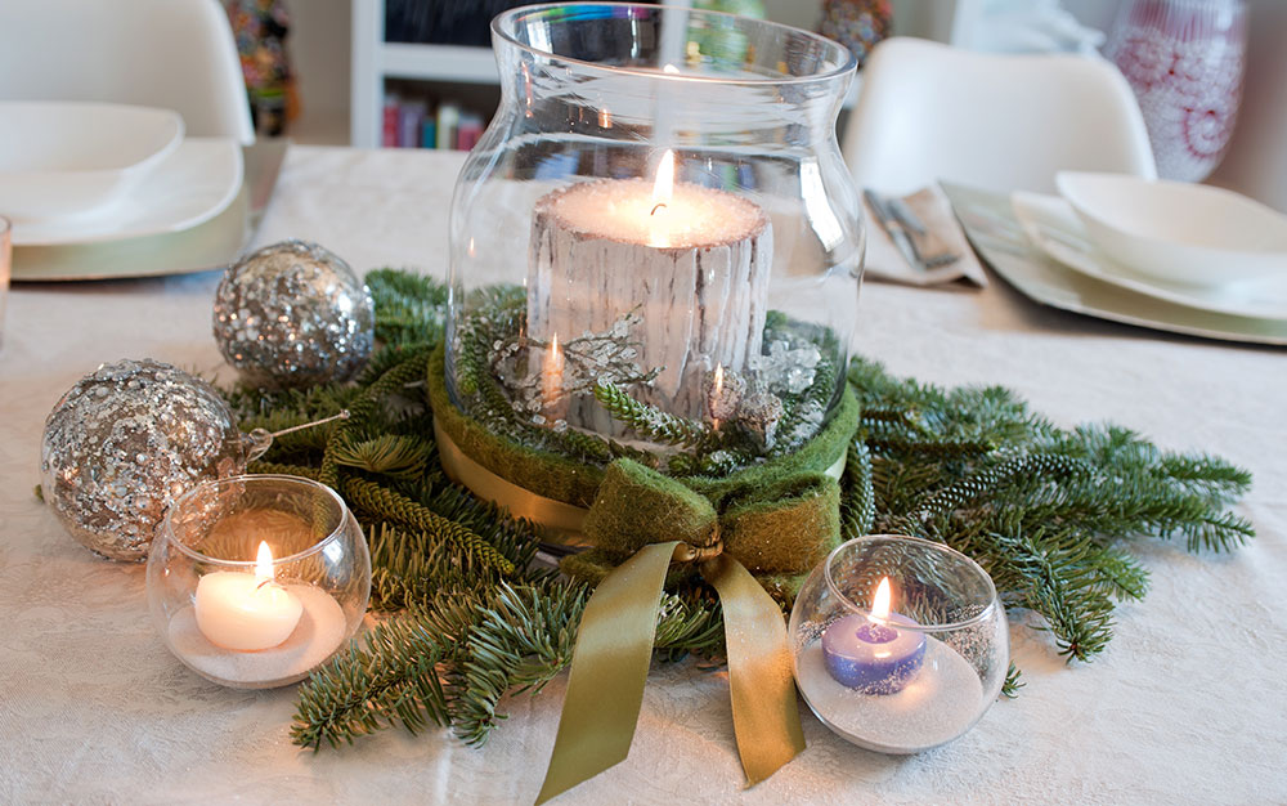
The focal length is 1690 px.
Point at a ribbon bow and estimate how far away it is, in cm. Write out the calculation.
Position in the image: (632, 604)
Opposite edges: (542, 802), (768, 478)
Span in pixels = sqrt((768 - 542)^2 + (802 - 478)^2) = 395 px
True span ≈ 17.7 cm
Depth = focal length * true span / span in pixels = 1690 * 17.7 / 395 = 75.7 cm
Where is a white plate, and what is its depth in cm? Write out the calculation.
Position in the image: (155, 200)
Opposite edges: (13, 243), (240, 164)
Span in pixels = sqrt((240 - 13)^2 + (243 - 164)^2) = 240 px
True span ≈ 16.9 cm
Depth = focal length * true span / span in pixels = 1690 * 16.9 / 240 = 119.0 cm
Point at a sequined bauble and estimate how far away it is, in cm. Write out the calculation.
Position in the image: (133, 452)
Opposite edges: (58, 514), (212, 388)
Span in pixels = sqrt((212 - 58)^2 + (514 - 388)^2) = 199 px
True span ≈ 9.3 cm
Depth = focal length * true span / span in pixels = 1690 * 9.3 / 199 = 79.0 cm
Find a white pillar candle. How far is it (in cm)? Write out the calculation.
Position in the image: (653, 278)
Opposite edges: (532, 242), (766, 312)
Span in pixels = sqrt((766 - 532)^2 + (312 - 242)^2) = 244 px
True span ≈ 11.7 cm
Depth = focal length * true span / span in pixels = 1690 * 11.7 / 244 = 81.0 cm
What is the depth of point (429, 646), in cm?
73.7
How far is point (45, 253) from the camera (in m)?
1.101
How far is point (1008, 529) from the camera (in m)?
0.864
